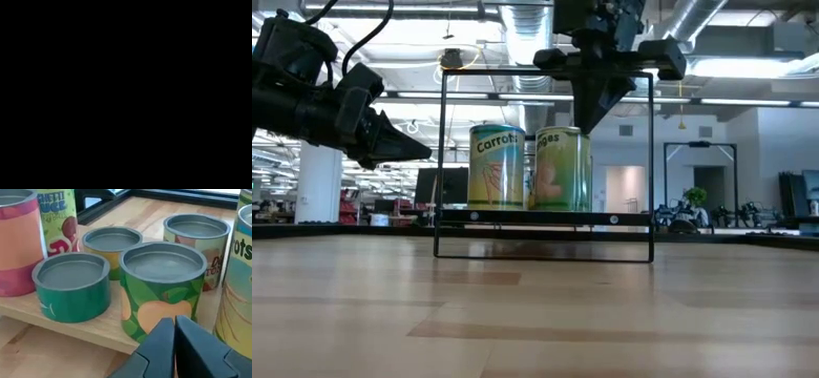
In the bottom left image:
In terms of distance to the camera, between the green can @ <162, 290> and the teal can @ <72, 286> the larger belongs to the teal can.
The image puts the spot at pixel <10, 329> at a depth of 296 mm.
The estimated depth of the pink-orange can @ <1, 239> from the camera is 236 mm.
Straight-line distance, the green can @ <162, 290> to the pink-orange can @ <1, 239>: 144 mm.
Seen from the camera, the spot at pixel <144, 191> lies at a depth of 702 mm.
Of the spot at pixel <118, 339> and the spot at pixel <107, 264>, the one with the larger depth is the spot at pixel <107, 264>.
